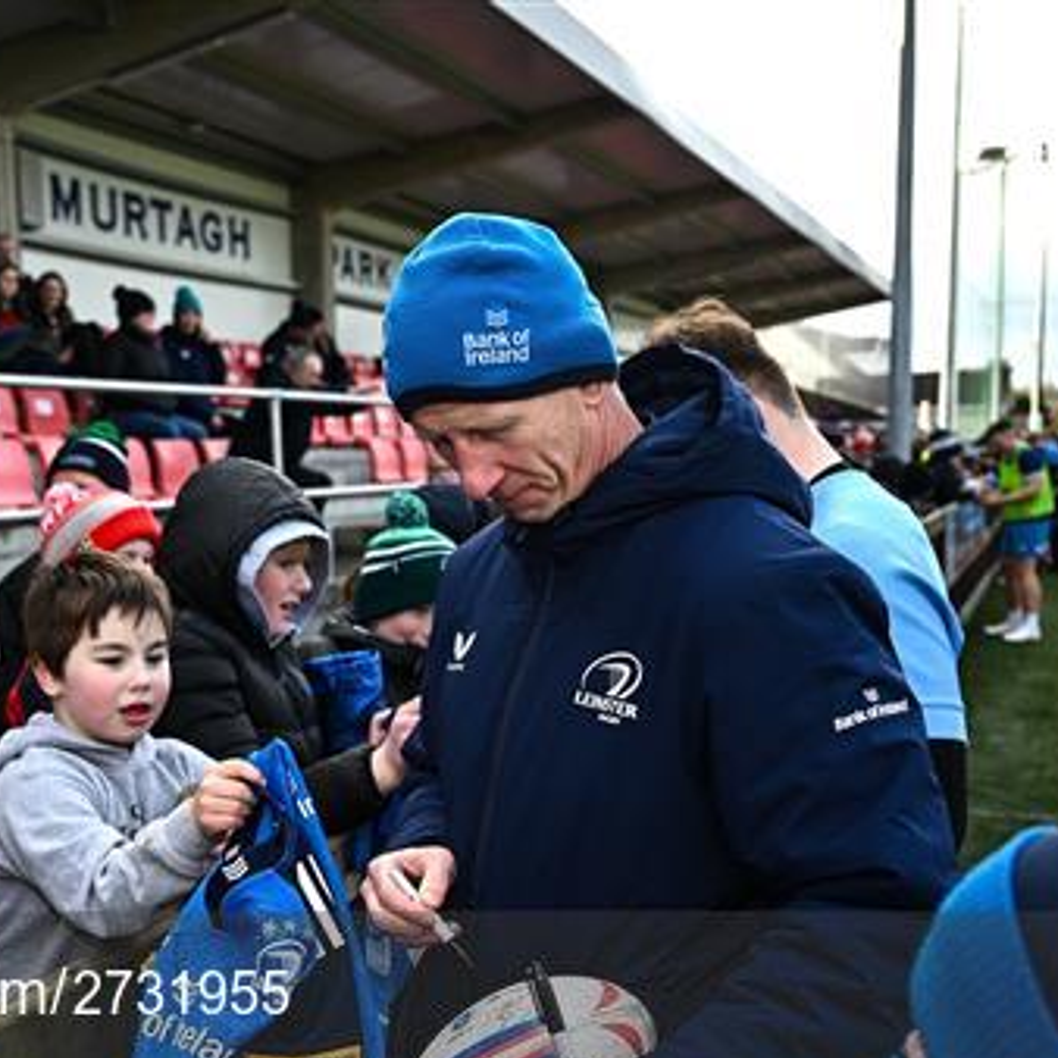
Measured from the camera, the person in blue jacket at column 636, row 790 is 1.7 m away.
Checking the green beanie hat at column 402, row 561 against the blue beanie hat at column 493, row 317, the farther from the camera turns out to be the green beanie hat.
In camera coordinates, the surface at column 295, row 831 has a depth of 1.9 m.
The nearer to the camera, of the surface at column 486, row 896 and the surface at column 14, row 777, is the surface at column 486, row 896.
The direct distance between the blue beanie hat at column 493, row 317 and the person in blue jacket at column 636, row 790 works out to 0.4 m.
The segment joining the surface at column 14, row 777 and the green beanie hat at column 402, row 561 has a length of 1.0 m.
From the surface at column 295, row 831 to the surface at column 909, row 818 it is 0.6 m.
The z-distance from the camera to the surface at column 909, row 818 is 1.6 m.
